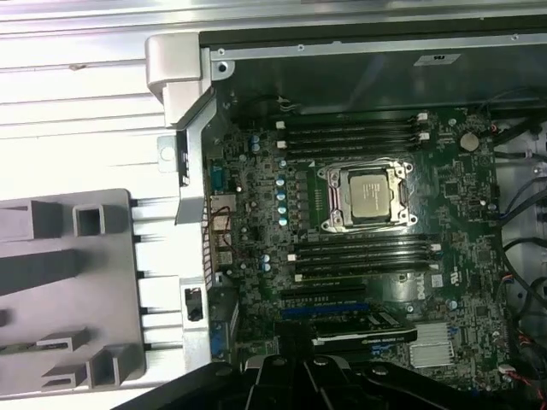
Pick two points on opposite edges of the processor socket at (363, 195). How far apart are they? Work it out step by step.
Physical size ~ 8.1 cm
Opposite edges: (329, 198), (406, 193)
Size in pixels = sqrt((406 - 329)**2 + (198 - 193)**2) = 77 px
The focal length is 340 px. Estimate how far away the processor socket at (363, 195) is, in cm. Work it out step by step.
Distance from the camera = focal length * physical size / size in pixels = 340 * 8.1 / 77 = 35.8 cm
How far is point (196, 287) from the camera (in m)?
0.204
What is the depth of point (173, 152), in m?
0.223
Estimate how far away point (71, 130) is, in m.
0.375
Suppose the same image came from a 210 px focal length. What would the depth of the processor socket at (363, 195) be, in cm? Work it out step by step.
Distance from the camera = focal length * physical size / size in pixels = 210 * 8.1 / 77 = 22.1 cm
